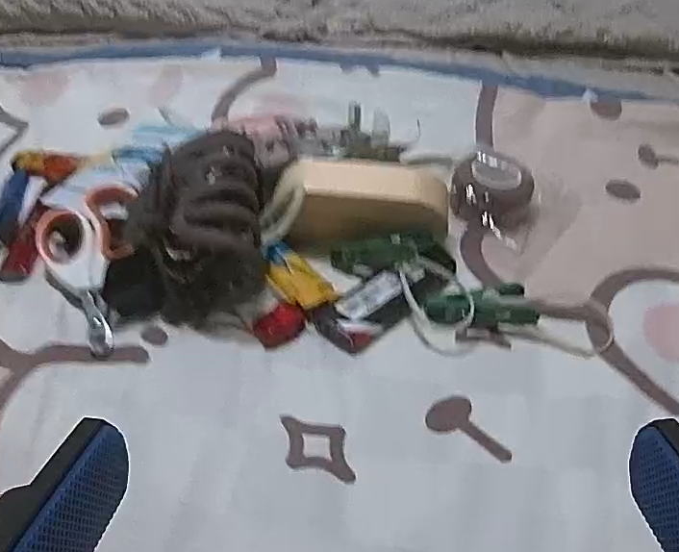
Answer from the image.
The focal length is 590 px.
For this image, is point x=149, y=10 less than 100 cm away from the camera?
Yes.
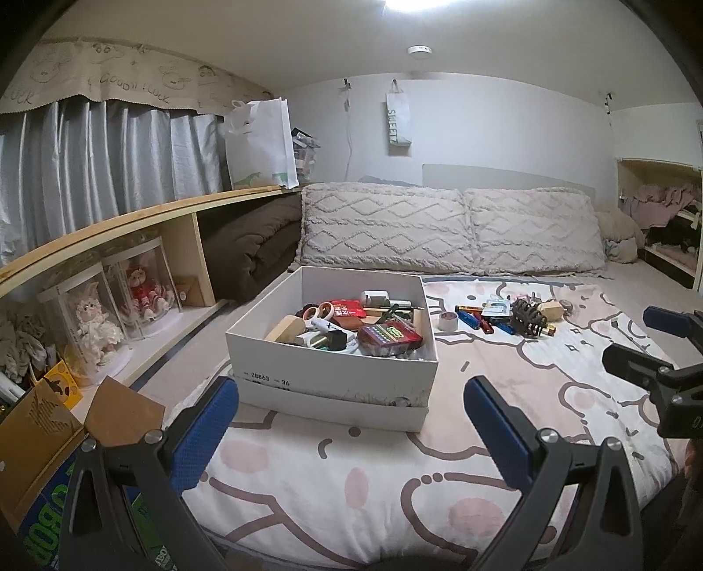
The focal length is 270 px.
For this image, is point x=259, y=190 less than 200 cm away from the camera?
Yes.
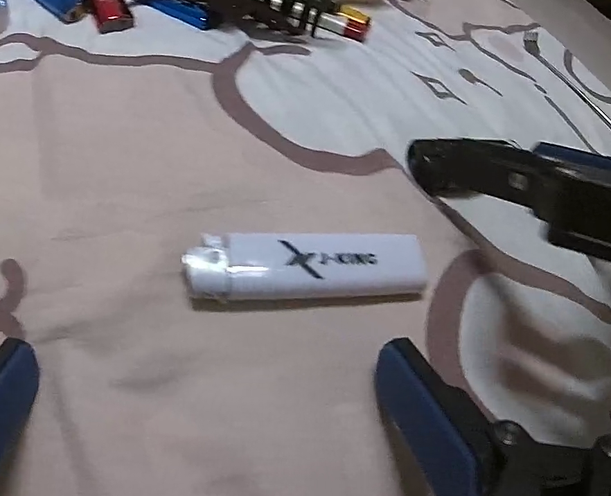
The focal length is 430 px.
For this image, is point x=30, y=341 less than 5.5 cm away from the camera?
No.
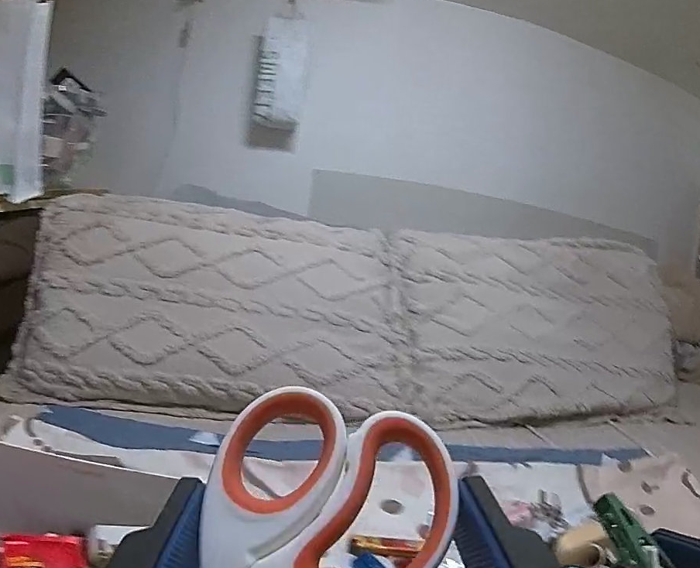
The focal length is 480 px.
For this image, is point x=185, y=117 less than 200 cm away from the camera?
Yes.
